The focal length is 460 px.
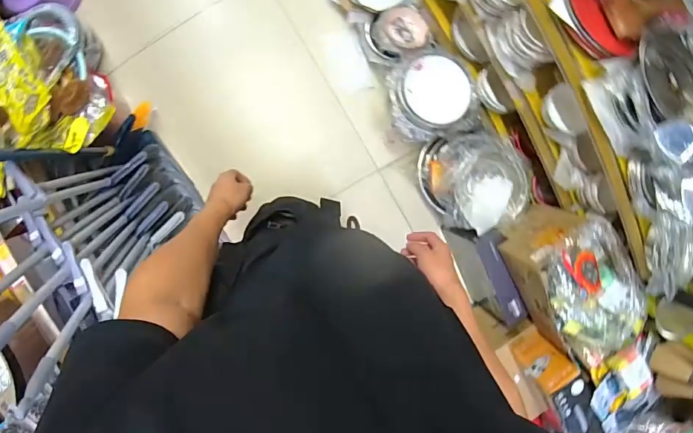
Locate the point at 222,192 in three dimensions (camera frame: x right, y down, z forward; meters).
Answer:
(-0.172, -0.037, 0.624)

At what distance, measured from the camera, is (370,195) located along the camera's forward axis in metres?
1.433

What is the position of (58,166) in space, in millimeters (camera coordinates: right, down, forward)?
(-813, -179, 1106)

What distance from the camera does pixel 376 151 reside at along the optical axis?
145.7cm

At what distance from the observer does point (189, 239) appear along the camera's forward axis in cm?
48.4

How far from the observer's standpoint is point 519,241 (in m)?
1.182

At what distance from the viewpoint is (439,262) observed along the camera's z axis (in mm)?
652

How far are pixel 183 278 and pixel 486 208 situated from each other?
1.032 m

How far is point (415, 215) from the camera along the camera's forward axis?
144.8 centimetres

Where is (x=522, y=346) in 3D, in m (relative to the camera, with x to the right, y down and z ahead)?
(0.511, 0.366, 1.212)

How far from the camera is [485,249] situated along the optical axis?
48.67 inches

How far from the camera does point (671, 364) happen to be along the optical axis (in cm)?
87.4

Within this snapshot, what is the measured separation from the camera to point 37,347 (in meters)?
0.622
